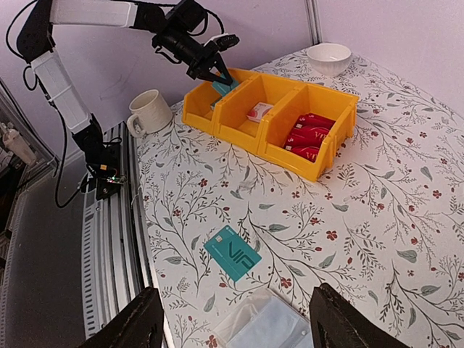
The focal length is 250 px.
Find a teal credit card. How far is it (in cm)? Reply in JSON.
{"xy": [230, 251], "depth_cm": 36.6}
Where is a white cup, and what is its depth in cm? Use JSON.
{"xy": [152, 114], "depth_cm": 60.4}
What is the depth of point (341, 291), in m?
0.28
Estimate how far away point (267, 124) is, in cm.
41.4
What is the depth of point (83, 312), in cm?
35.0
